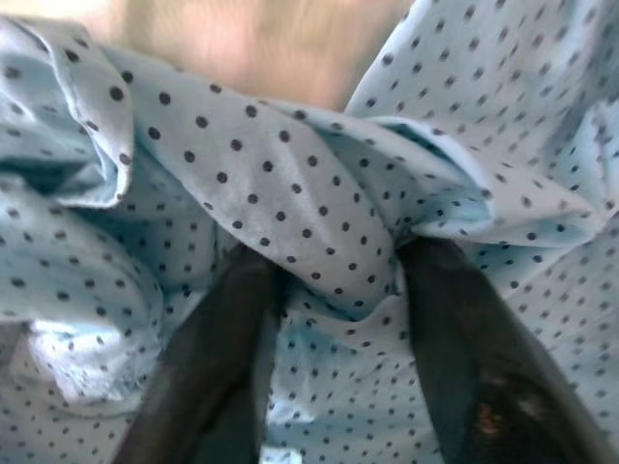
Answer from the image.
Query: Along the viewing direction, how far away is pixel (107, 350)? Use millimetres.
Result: It's roughly 85 mm from the lens.
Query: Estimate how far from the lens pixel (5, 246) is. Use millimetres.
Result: 70 mm or so.
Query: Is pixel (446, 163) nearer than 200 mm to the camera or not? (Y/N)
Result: Y.
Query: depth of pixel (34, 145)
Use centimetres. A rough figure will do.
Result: 7 cm, roughly.
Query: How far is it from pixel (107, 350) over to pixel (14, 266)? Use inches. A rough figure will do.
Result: About 1 in, straight-line.
